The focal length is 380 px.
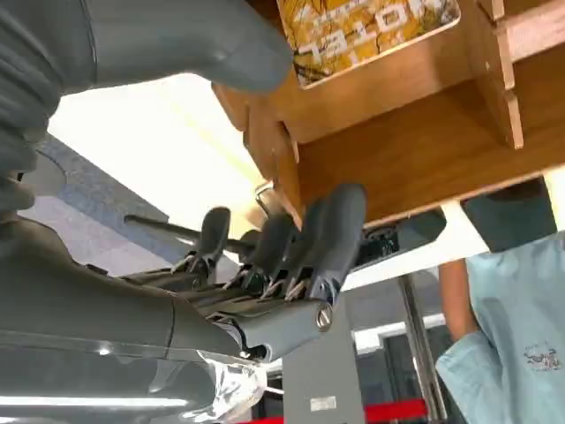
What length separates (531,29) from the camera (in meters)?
0.173

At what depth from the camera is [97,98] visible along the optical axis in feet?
0.915

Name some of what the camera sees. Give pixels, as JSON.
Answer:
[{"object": "card", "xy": [367, 26]}]

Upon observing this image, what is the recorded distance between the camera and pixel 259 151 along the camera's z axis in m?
0.173

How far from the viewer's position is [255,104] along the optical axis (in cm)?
18.7

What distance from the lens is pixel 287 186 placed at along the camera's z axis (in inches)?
7.43

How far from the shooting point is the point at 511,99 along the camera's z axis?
14.7 cm

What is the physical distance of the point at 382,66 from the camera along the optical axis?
0.612 feet
